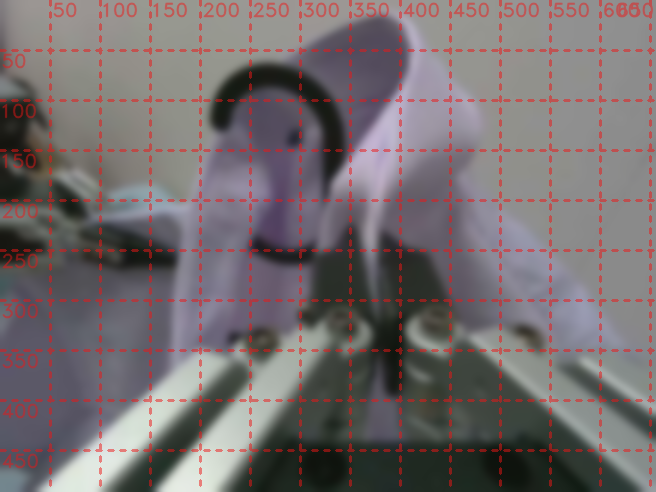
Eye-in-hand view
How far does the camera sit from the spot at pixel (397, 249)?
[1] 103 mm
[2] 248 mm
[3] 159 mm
3
